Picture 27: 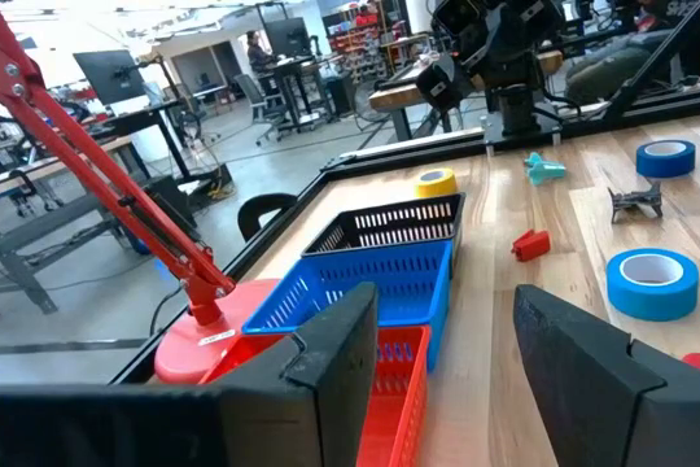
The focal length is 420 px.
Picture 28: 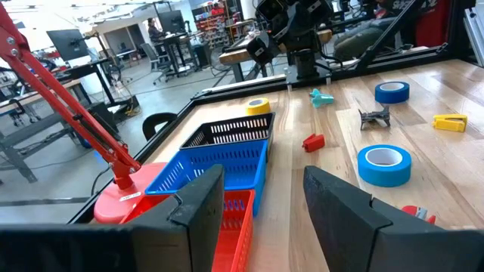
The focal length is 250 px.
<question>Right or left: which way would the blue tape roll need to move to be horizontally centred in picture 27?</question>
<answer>left</answer>
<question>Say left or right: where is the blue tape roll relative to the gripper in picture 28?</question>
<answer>right</answer>
